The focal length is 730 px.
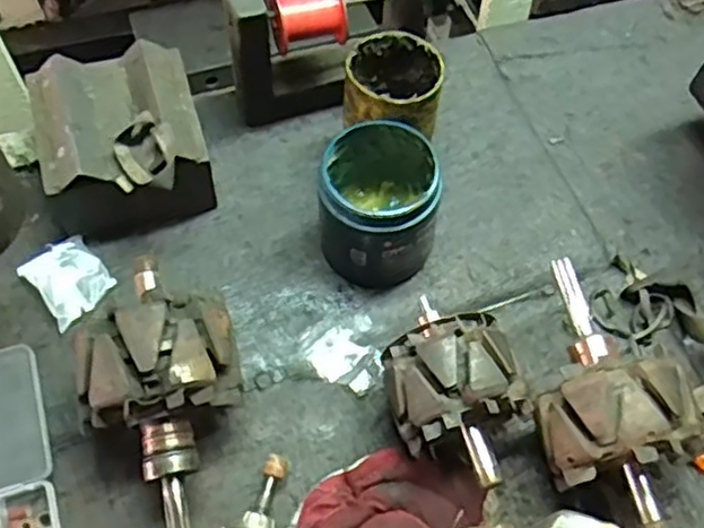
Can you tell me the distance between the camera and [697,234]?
63.3 centimetres

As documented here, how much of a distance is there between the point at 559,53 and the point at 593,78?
43 mm

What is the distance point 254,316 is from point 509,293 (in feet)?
0.681

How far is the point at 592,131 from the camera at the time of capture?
694 millimetres

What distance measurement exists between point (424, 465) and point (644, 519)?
0.483ft

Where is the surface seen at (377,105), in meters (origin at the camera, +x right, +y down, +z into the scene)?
(0.020, -0.121, 0.555)

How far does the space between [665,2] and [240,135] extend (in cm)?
49.6

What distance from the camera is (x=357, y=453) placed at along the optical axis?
1.757 ft

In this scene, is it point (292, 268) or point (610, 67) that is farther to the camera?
point (610, 67)

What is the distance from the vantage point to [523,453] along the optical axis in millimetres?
534

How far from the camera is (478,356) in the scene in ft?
1.549

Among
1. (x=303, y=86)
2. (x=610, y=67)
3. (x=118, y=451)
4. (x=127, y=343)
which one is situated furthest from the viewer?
(x=610, y=67)

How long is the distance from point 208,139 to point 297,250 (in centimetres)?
14.3

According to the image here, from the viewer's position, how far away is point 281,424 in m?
0.541

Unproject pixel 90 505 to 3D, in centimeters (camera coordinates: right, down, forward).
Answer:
(-17.7, 16.4, 51.0)

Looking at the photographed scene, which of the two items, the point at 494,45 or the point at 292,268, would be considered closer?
the point at 292,268

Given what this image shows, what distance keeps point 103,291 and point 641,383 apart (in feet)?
1.320

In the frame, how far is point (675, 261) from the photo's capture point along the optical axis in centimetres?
61.9

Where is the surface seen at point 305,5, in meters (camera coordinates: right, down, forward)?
(-0.036, -0.204, 0.576)

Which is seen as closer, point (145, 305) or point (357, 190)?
point (145, 305)

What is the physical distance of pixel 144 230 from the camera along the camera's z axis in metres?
0.622

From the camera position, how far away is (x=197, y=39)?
100.4 cm

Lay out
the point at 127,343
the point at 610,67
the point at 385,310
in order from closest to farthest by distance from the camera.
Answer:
the point at 127,343, the point at 385,310, the point at 610,67
